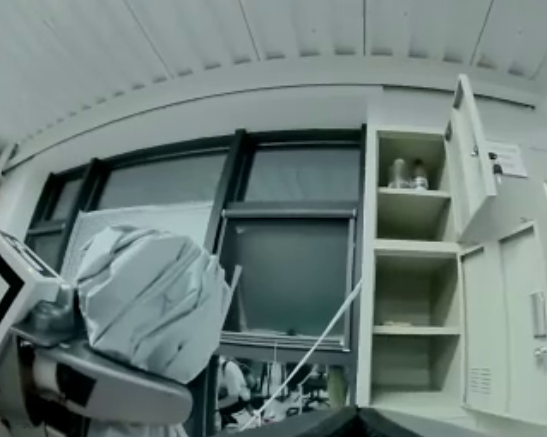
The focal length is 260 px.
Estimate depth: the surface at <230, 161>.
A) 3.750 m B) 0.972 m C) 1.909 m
C)
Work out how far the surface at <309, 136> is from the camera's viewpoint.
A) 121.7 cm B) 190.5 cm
B)
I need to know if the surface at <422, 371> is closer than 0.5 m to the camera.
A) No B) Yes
A)
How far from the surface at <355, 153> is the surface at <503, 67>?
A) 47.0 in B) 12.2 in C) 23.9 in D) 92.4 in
A)
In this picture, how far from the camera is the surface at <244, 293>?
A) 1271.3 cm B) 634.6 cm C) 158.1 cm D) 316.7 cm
C)
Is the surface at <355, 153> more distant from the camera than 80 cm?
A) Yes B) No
A)
